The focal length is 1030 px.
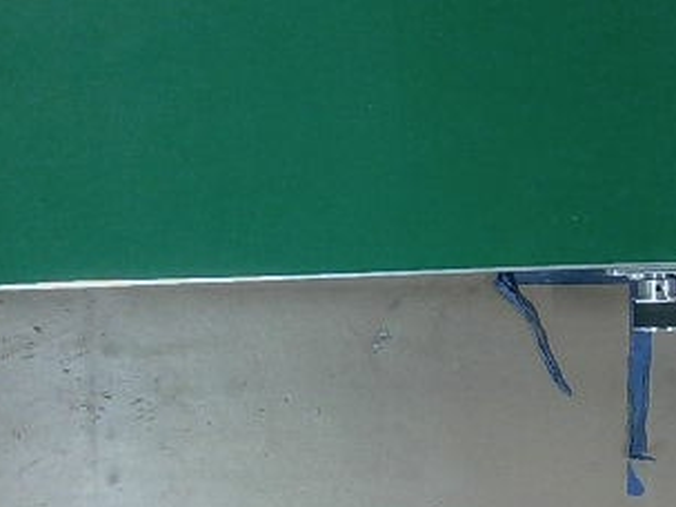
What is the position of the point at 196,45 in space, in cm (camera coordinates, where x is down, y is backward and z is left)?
(-7.9, -41.4, 5.3)

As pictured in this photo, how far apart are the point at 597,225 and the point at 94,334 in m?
0.240

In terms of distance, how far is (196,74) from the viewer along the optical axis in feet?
1.358

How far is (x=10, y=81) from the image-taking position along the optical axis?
0.425 m

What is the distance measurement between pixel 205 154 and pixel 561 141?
13.7 centimetres

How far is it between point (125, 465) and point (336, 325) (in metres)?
0.120

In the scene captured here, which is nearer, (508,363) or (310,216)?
(310,216)

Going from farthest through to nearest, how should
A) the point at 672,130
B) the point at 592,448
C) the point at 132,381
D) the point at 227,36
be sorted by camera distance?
the point at 132,381, the point at 592,448, the point at 227,36, the point at 672,130

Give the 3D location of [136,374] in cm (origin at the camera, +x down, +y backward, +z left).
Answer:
(5.7, -49.0, 9.3)

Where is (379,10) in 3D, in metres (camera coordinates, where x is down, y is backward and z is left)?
(-0.092, -0.404, -0.016)

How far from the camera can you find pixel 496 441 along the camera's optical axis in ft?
1.522

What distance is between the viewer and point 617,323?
0.456 meters

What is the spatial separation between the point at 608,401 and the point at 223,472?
181 mm

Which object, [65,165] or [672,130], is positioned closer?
[672,130]

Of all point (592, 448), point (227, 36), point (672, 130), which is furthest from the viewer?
point (592, 448)

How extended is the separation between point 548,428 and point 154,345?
186mm

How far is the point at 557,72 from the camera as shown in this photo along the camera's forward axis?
393mm

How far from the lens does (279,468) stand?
47.9 cm

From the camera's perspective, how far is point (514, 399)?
46.3cm

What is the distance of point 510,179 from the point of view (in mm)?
394

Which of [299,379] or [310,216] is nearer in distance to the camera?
[310,216]

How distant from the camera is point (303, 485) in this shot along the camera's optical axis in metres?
0.477

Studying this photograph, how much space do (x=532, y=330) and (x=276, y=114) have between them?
151 mm
